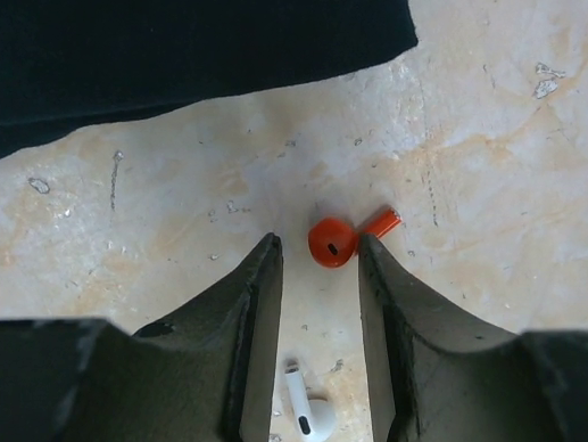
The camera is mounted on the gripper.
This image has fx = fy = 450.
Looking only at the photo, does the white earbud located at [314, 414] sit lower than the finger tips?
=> Yes
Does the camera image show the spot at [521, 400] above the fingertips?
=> No
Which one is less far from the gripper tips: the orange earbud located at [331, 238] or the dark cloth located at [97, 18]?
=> The orange earbud
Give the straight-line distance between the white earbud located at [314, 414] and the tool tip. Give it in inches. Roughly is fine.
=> 3 inches
